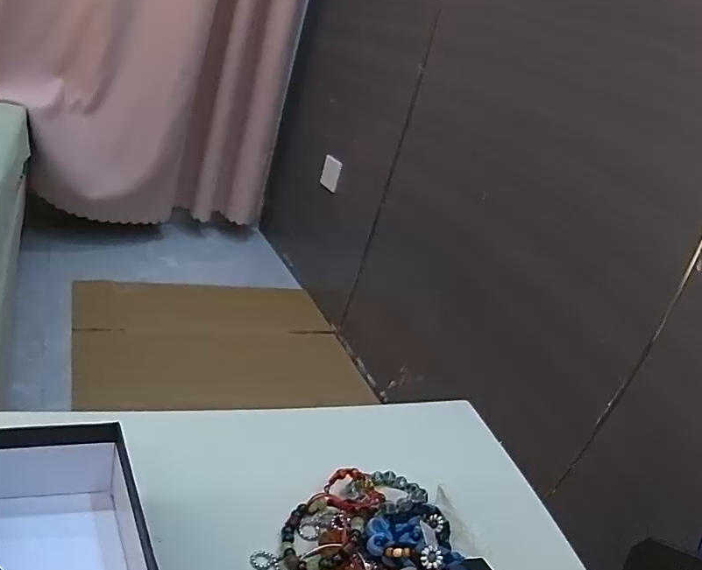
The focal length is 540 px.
Tell me the distance from the viewpoint to the open black box. Roughly is fine. Reply in plain English. -> 0.24 m, roughly.
Give me the depth of the surface at (x=187, y=436). Roughly is fine. Reply in plain English. -> About 0.36 m.
